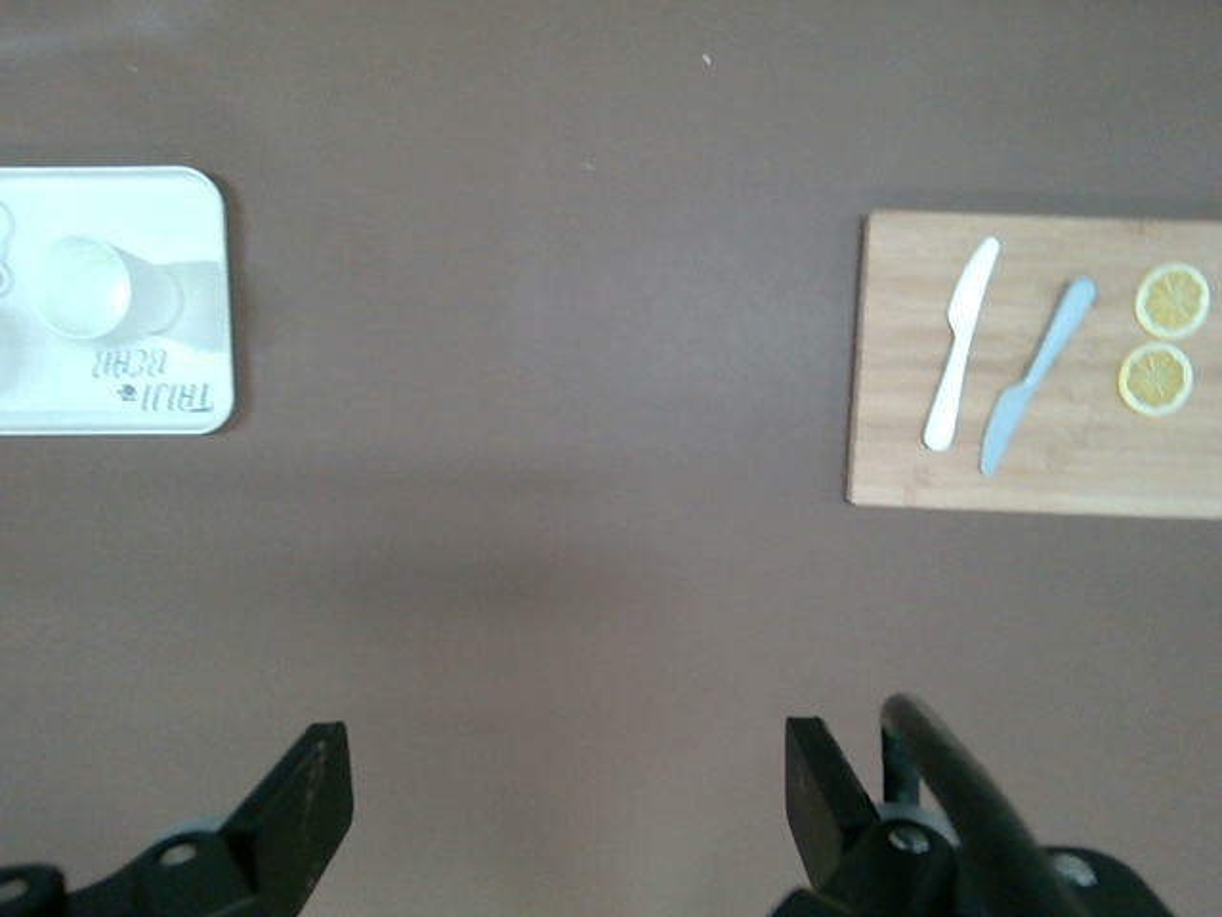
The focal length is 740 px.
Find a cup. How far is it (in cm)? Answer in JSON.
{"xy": [100, 291], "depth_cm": 62.0}
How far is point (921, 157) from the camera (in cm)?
59.7
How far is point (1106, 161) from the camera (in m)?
0.594
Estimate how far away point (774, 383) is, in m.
0.619
